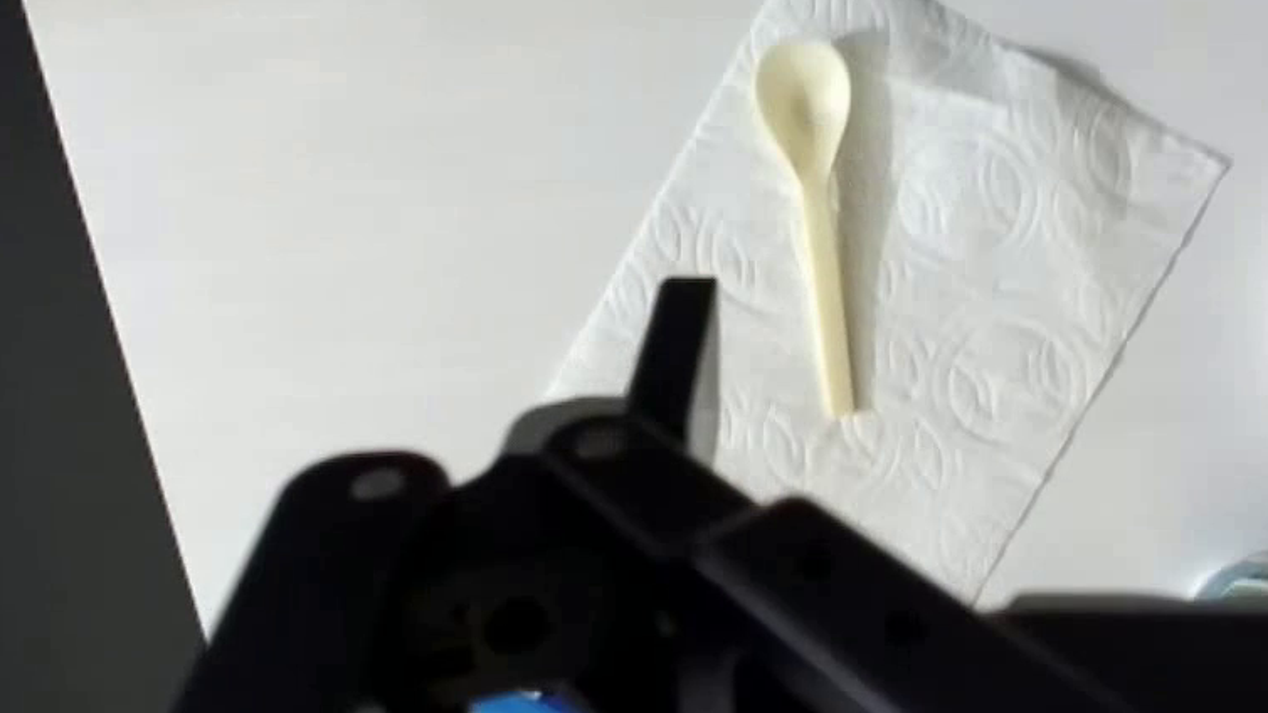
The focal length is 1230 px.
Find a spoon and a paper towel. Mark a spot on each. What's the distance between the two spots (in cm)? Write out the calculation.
Spoon: at (799, 81), depth ≈ 46.1 cm
Paper towel: at (1016, 187), depth ≈ 45.8 cm
Gap across the image ≈ 9.0 cm
Depth gap = 46.1 - 45.8 = 0.3 cm
Straight-line distance = sqrt(gap across the image^2 + depth gap^2) = sqrt(9.0^2 + 0.3^2) = 9.0 cm
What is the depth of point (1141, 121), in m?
0.457
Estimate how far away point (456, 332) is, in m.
0.478
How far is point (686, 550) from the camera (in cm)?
9.4
